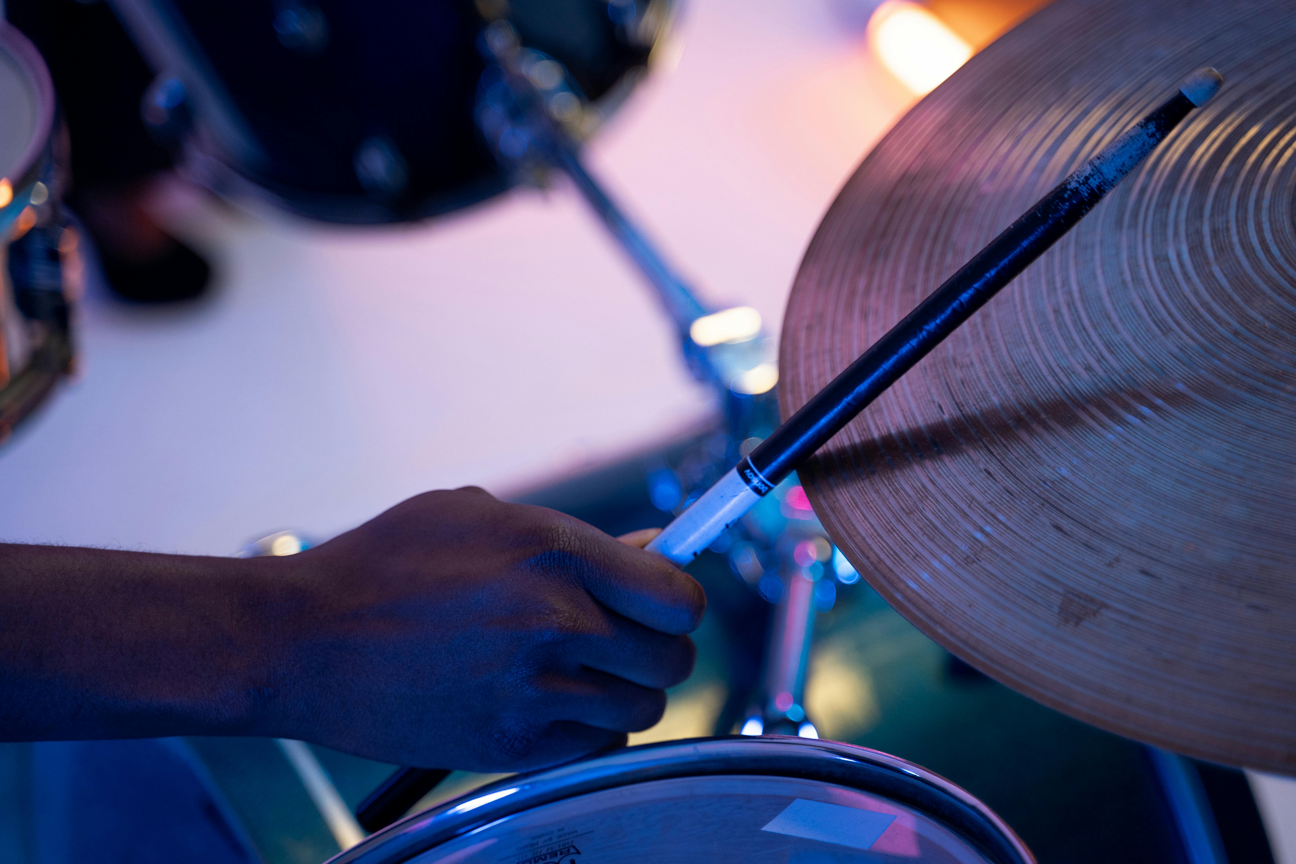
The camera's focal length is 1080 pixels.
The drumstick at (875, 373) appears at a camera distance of 36.1 cm.
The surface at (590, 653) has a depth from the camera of 38.8 cm.
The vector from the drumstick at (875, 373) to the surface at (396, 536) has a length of 19.0 cm.
